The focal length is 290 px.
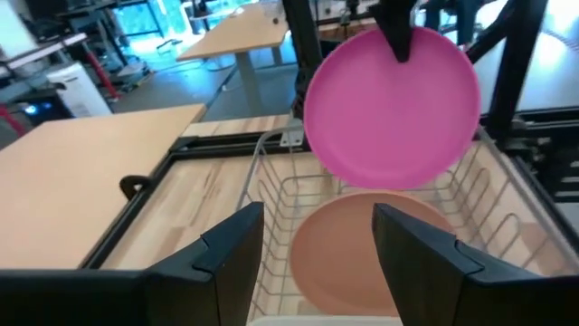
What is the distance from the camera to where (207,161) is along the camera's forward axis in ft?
2.337

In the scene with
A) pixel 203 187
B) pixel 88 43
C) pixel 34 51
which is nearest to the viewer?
pixel 203 187

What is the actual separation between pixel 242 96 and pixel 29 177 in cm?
229.8

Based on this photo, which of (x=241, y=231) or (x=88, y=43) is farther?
(x=88, y=43)

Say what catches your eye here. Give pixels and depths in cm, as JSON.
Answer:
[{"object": "magenta plate", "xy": [393, 108], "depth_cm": 35.5}]

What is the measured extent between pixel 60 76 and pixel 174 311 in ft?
5.555

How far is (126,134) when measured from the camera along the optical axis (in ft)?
3.148

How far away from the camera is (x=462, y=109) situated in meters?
0.311

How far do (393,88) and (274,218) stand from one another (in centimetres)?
29.4

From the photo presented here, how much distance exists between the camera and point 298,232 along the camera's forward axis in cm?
32.4

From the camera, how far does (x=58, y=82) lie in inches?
51.83

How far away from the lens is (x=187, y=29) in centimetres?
423.3

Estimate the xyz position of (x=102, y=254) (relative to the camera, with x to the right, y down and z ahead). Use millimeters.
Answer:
(-342, 159, 522)

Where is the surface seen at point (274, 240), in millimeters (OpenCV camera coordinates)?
(-30, 125, 491)

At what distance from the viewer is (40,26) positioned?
3.267 metres

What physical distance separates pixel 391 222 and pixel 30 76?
3.961 metres

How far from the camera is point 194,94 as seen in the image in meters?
3.259

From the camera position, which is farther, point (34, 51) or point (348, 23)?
point (34, 51)
